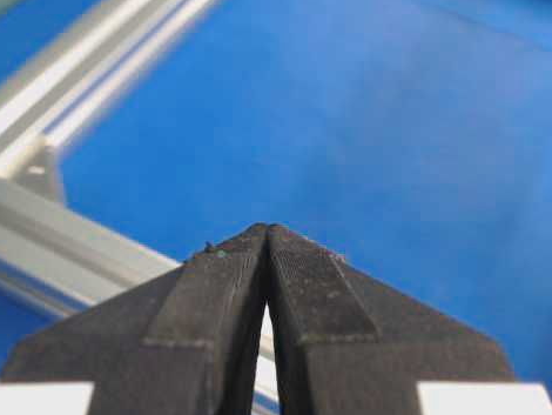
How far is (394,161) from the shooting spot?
1.112ft

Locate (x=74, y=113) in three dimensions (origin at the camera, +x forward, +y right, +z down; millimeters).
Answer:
(335, -91, -42)

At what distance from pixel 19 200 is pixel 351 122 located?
0.156 m

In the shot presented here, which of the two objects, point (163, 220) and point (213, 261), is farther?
point (163, 220)

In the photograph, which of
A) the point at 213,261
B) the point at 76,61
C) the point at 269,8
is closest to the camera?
the point at 213,261

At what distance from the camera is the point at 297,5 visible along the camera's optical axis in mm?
405

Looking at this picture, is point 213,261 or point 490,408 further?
point 213,261

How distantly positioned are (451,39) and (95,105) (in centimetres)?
18.9

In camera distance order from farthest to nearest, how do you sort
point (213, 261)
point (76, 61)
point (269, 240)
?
point (76, 61) → point (269, 240) → point (213, 261)

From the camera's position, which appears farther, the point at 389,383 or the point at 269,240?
the point at 269,240

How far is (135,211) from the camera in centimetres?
30.8

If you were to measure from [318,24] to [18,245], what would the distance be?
0.674 feet

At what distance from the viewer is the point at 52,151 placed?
32.2 cm

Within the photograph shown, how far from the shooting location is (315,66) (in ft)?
1.234

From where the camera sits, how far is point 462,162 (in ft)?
1.123

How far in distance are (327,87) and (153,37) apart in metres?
0.088

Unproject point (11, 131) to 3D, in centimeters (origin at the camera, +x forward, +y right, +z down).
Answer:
(31.7, -11.3, -3.3)

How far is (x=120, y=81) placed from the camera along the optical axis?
0.350 m

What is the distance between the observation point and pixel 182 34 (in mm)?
380

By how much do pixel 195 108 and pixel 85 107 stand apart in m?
0.050

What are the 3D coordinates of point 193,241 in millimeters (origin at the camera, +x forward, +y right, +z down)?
(301, -33, 14)

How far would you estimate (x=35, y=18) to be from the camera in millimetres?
384

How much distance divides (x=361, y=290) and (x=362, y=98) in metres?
0.273
